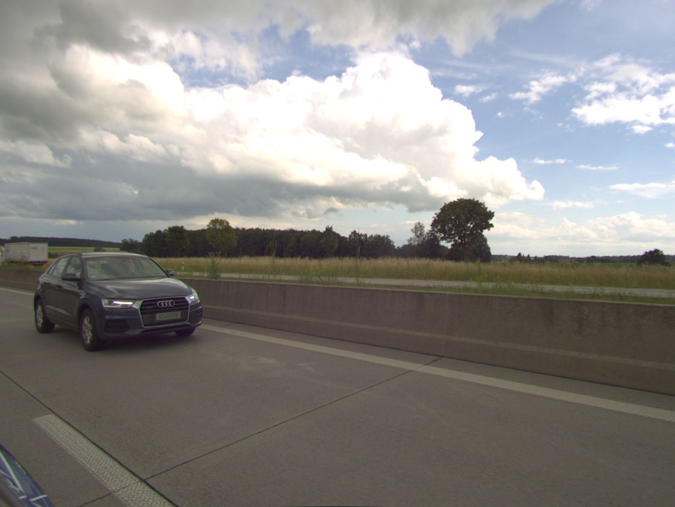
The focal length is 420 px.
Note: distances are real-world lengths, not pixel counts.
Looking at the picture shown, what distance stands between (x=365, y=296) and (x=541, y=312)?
279cm

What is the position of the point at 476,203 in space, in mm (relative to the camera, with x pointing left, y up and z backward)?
(-12542, 4361, -37824)

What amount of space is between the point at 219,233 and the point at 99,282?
57.3 m

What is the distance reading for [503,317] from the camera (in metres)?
5.62

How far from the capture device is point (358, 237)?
753cm

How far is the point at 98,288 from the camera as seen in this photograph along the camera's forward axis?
9293mm

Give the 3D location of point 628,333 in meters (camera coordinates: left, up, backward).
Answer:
(-3.26, -0.87, -4.72)

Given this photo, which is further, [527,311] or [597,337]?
[527,311]

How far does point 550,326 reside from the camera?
5.23 m

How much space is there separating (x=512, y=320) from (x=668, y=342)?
162 centimetres

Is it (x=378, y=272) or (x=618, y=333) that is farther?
(x=378, y=272)

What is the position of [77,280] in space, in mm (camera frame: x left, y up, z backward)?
(5572, -562, -9037)

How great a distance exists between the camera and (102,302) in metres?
9.26

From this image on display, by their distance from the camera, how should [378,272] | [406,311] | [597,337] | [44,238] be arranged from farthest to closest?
[44,238] > [378,272] > [406,311] > [597,337]

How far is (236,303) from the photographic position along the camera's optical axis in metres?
9.53

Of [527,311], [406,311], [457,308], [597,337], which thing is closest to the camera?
[597,337]

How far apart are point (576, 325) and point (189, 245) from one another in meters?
76.3

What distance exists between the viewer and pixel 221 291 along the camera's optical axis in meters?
9.93

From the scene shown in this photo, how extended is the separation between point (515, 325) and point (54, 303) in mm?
8824

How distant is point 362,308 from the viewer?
7107 millimetres

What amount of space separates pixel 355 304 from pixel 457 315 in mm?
1866

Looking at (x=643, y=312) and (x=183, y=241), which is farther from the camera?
(x=183, y=241)

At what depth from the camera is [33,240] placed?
2453 inches
